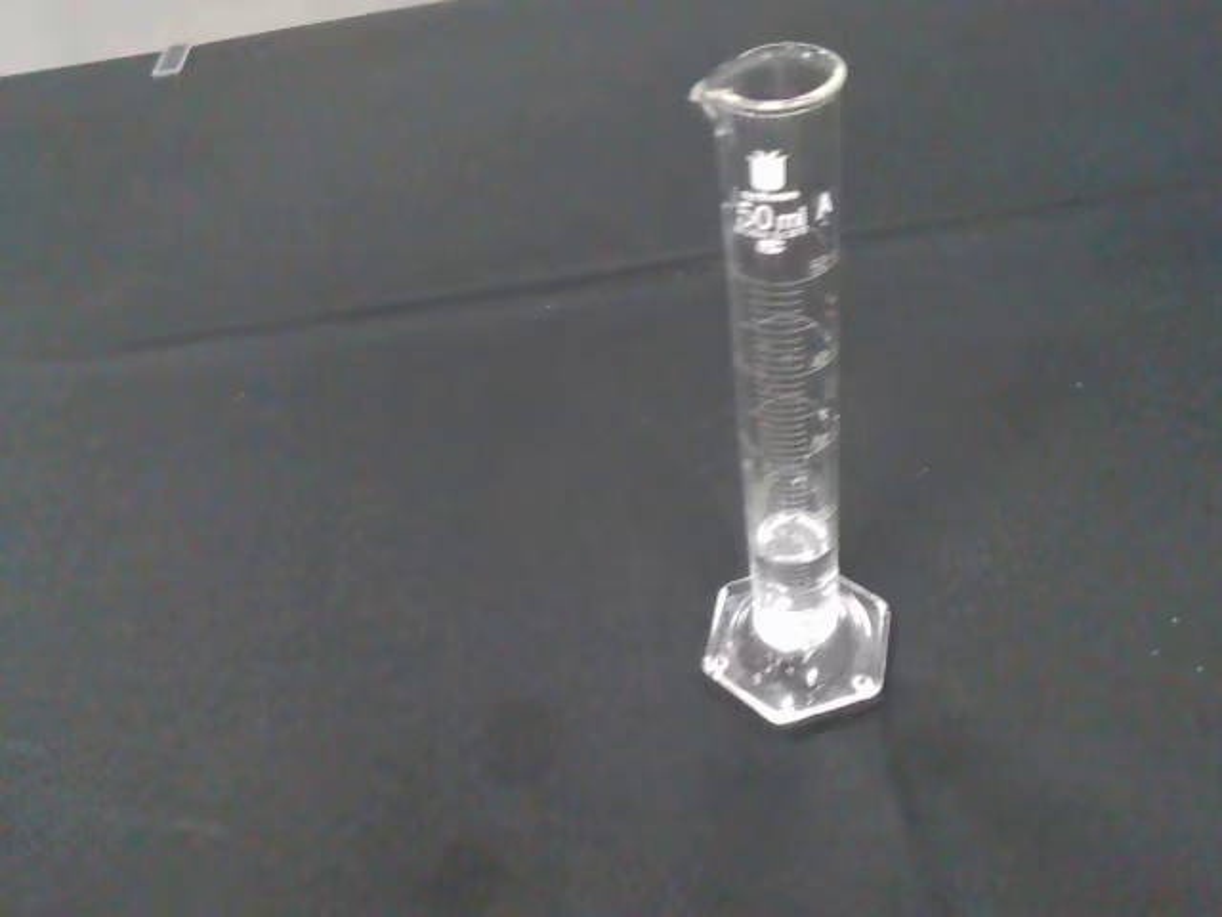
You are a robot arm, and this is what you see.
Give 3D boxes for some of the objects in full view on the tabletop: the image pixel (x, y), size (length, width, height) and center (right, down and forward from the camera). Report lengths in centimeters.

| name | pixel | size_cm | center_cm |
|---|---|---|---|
| glass graduated cylinder | [785, 333] | [2.6, 1.0, 14.9] | [5.1, 1.3, 32.5] |

